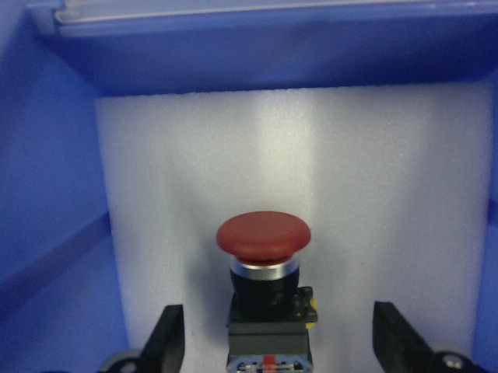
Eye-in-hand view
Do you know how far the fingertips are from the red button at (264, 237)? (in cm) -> My estimate: 4.0 cm.
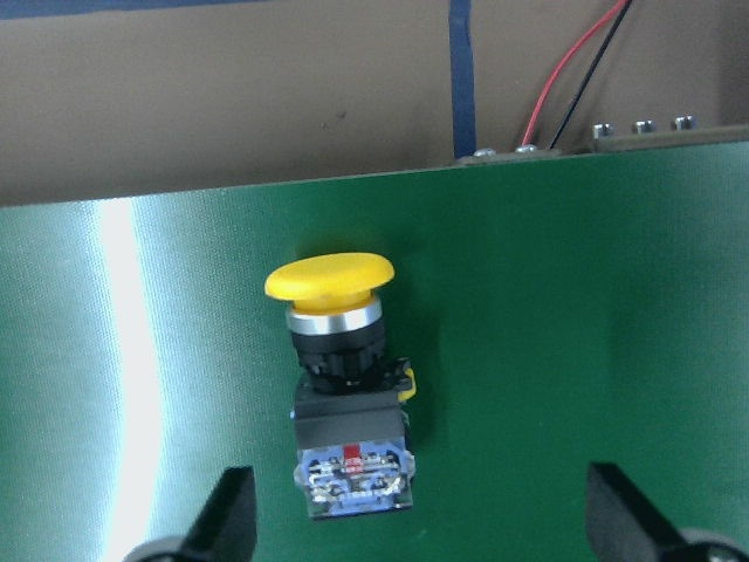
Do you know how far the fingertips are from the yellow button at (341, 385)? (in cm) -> My estimate: 3.5 cm.
